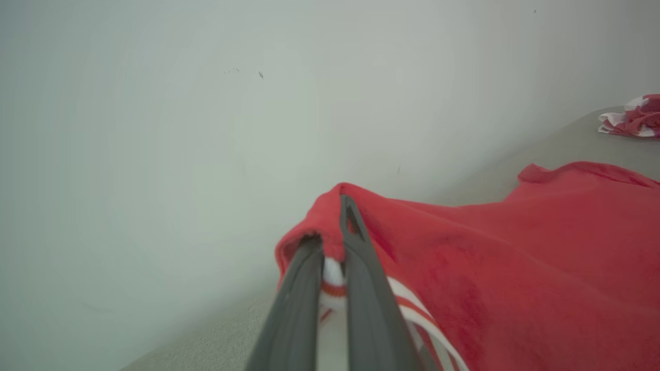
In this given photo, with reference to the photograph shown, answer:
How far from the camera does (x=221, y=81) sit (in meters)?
0.36

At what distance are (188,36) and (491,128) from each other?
0.61 m

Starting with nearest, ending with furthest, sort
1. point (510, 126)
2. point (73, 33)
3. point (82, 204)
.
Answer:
point (73, 33) → point (82, 204) → point (510, 126)

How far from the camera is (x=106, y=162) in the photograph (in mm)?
340

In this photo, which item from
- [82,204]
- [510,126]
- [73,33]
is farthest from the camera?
[510,126]

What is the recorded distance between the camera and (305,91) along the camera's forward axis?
400 millimetres

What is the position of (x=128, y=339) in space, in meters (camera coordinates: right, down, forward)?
(-0.369, 0.263, 0.434)

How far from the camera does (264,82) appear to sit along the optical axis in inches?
14.79

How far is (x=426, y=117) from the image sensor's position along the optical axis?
492 mm

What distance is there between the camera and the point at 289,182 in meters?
0.44

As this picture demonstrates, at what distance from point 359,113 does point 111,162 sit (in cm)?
38.9

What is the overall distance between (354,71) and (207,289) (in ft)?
1.54

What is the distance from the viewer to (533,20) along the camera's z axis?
19.33 inches

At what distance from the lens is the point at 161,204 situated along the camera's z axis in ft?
1.25

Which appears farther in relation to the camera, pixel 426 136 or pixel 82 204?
pixel 426 136

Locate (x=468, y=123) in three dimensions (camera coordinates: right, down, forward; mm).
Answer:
(301, -157, 532)

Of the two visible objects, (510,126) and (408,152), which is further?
(510,126)

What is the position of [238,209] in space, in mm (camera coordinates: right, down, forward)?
(-157, 23, 428)

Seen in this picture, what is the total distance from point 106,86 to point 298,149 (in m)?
0.27

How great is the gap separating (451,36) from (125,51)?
52.2 centimetres

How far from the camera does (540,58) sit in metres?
0.53

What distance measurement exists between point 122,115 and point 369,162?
39.6cm
